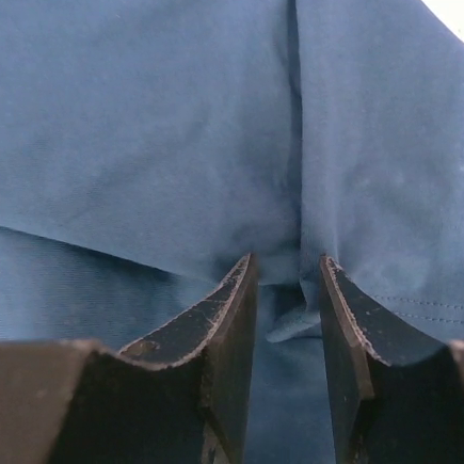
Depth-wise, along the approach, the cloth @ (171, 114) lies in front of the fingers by 4 centimeters.
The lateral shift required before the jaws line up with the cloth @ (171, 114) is 4 centimeters left.
